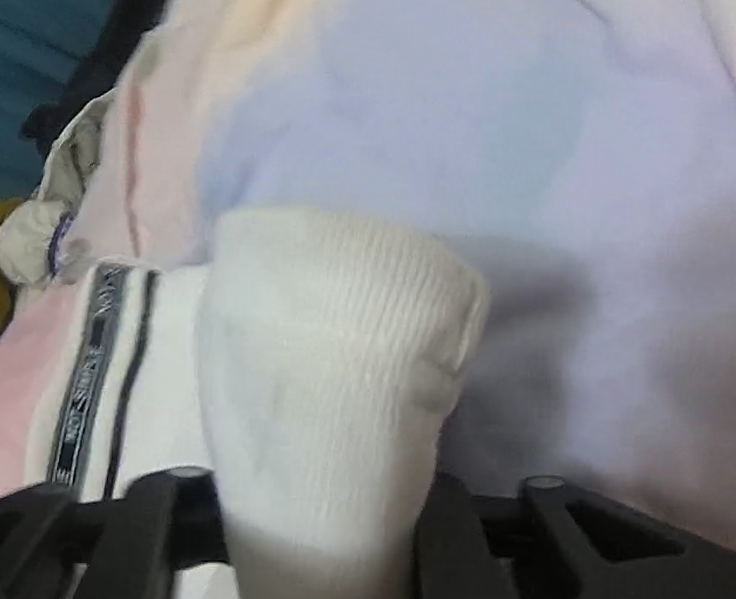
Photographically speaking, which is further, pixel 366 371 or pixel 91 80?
pixel 91 80

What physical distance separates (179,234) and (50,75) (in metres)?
1.346

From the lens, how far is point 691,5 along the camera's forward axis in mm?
126

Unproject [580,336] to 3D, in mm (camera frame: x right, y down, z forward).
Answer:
(47, 8, 134)

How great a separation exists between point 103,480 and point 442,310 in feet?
0.651

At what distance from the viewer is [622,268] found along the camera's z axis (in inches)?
5.15

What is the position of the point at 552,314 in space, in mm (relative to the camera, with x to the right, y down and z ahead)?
(43, 3, 142)

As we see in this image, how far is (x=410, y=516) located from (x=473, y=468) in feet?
0.233

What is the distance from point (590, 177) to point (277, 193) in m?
0.144

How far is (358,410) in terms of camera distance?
0.080 meters

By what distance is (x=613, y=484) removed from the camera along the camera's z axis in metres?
0.119

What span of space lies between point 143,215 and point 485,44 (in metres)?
0.255

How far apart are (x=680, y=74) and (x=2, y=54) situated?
1605mm

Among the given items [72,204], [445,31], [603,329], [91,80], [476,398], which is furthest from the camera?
[91,80]

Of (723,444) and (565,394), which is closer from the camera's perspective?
(723,444)

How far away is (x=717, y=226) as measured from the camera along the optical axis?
0.114 meters

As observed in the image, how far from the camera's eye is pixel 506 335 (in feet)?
0.491

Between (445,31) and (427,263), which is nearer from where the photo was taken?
(427,263)

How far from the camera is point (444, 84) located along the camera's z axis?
0.194 m

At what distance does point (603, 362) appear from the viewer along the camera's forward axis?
0.128m

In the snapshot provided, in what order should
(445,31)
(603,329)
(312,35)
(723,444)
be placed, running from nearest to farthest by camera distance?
1. (723,444)
2. (603,329)
3. (445,31)
4. (312,35)

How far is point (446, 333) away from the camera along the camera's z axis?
85mm

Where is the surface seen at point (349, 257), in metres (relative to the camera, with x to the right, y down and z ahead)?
(-0.002, -0.005, 0.082)
